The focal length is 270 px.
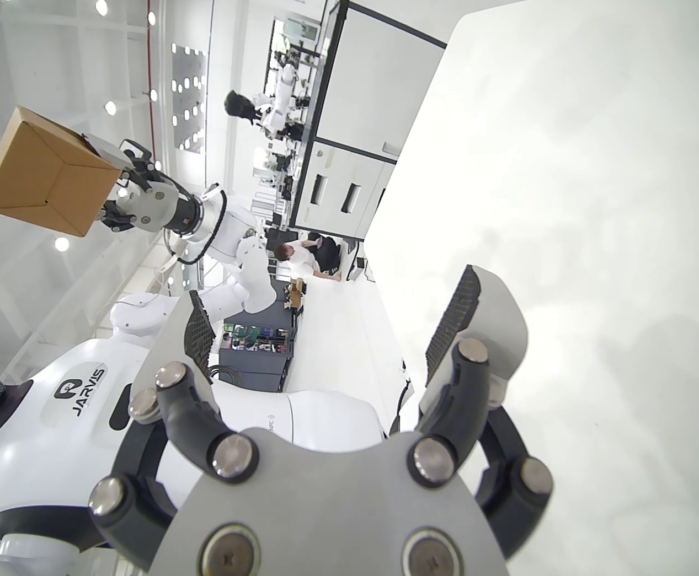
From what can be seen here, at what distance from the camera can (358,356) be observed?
2658 mm

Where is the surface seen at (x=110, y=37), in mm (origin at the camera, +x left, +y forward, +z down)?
(3964, 3582, -4186)

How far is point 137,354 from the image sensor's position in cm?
42.2

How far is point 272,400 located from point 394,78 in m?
0.968

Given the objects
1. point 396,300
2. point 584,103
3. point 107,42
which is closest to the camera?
point 584,103

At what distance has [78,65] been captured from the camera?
3234 millimetres

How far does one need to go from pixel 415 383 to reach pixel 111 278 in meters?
6.451

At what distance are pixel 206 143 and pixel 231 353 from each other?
4.860m

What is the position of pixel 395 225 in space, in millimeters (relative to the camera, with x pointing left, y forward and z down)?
(-103, 659, -154)

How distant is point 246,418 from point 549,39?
0.730 metres

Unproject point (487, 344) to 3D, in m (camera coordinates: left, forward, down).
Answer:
(-0.040, 0.081, 0.017)

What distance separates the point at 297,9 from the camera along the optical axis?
473.9cm

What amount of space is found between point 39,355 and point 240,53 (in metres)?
6.637

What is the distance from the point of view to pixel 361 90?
2.613 feet

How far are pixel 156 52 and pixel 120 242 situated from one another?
12.761 ft

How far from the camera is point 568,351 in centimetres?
26.5

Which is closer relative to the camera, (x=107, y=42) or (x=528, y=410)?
(x=528, y=410)

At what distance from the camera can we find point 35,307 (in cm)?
336.5

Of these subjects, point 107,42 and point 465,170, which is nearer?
point 465,170

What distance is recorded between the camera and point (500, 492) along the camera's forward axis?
0.237 ft

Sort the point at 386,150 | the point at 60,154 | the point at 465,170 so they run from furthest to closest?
1. the point at 386,150
2. the point at 465,170
3. the point at 60,154

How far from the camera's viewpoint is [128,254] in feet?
16.694

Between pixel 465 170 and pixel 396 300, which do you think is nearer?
pixel 465 170
